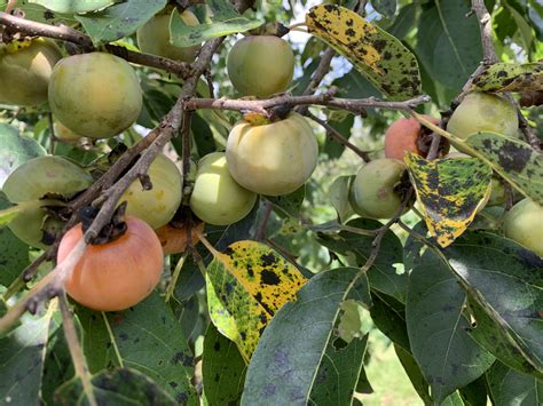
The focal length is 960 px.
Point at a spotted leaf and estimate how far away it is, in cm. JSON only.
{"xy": [249, 291], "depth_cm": 45.1}
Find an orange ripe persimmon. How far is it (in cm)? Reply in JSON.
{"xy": [115, 268], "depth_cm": 37.8}
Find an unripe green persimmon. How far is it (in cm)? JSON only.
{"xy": [95, 94], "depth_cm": 43.0}
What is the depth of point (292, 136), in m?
0.44
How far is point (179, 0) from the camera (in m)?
0.50
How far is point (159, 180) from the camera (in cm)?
43.8
